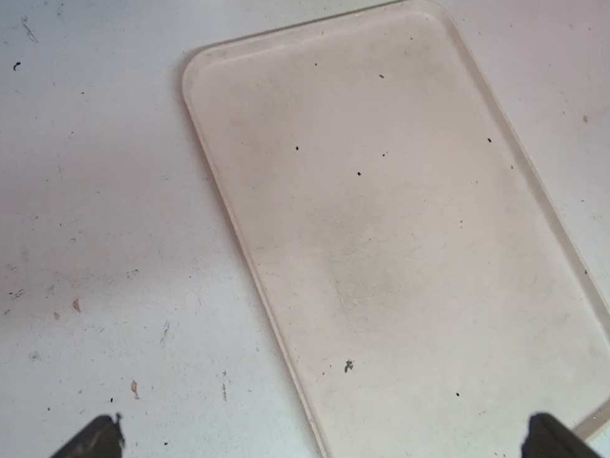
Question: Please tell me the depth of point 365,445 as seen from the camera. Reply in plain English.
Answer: That's 29.6 centimetres.

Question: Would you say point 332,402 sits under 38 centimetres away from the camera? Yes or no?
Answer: yes

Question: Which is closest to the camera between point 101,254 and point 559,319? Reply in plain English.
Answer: Point 101,254 is closest.

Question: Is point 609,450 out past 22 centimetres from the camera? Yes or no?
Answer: yes

